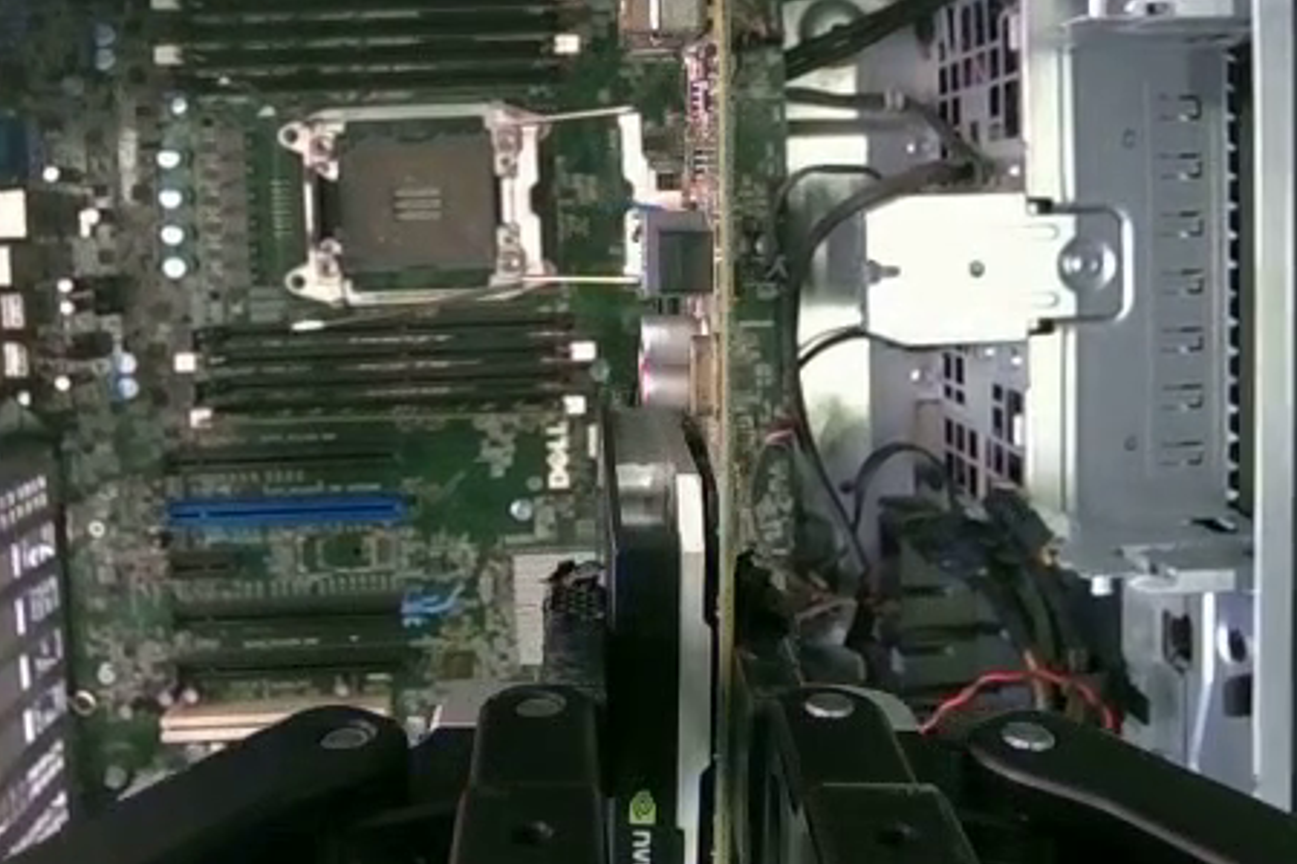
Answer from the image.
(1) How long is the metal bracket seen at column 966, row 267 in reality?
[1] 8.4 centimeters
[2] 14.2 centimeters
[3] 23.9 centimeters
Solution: 1
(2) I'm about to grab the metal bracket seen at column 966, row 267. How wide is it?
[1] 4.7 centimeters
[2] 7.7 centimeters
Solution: 1
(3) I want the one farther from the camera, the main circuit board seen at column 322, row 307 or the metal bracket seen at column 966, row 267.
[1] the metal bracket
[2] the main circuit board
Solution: 2
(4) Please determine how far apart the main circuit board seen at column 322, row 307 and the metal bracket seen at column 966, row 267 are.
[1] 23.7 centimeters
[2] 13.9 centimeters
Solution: 1
